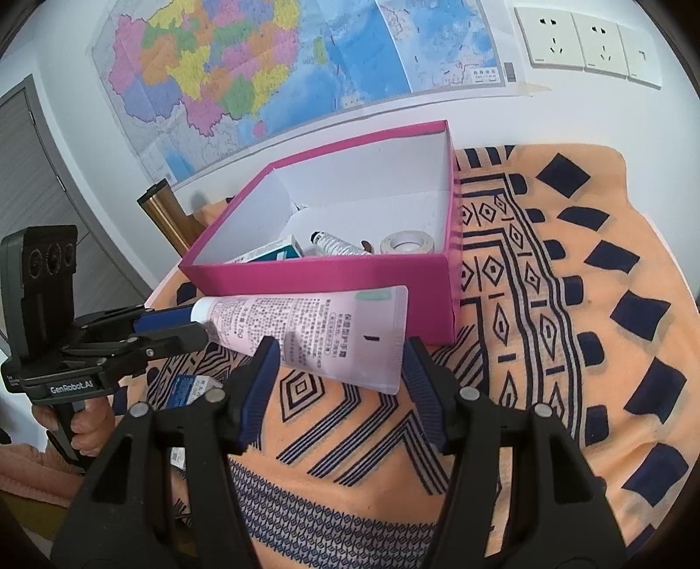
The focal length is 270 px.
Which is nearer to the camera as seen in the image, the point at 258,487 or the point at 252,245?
the point at 258,487

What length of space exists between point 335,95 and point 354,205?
17.6 cm

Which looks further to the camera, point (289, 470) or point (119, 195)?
point (119, 195)

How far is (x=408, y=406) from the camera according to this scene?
18.0 centimetres

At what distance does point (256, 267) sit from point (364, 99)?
0.947 ft

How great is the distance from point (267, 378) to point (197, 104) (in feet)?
1.84

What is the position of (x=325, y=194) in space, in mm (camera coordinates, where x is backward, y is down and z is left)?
(-426, -130, 23)

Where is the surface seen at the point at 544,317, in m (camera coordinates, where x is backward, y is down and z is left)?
(-0.175, 0.036, -0.170)

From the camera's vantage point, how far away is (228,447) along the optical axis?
0.06 metres

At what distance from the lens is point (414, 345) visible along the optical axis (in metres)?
0.10

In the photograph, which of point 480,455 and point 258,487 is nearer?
point 480,455

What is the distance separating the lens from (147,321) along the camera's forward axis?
16.3 cm

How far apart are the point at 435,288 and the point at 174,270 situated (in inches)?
23.49

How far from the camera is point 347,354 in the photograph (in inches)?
4.90

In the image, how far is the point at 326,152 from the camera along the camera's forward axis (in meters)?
0.36

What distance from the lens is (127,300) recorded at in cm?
113.9

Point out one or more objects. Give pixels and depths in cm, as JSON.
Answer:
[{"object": "map", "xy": [271, 66], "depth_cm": 32.0}, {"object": "pink box", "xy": [333, 280], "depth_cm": 18.6}]

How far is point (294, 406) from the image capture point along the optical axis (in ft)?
0.71
